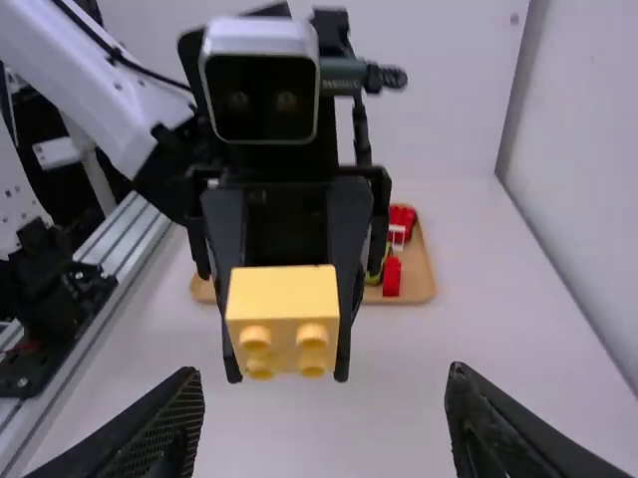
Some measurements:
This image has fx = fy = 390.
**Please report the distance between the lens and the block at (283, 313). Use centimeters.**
10.8 centimeters.

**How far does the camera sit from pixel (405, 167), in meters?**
0.856 meters.

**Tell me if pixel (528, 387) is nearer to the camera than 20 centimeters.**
Nope.

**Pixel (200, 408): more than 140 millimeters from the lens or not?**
Nope.

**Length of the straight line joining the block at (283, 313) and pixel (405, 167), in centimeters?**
79.4 centimeters.

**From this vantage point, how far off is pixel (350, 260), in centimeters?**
14.9 centimeters.

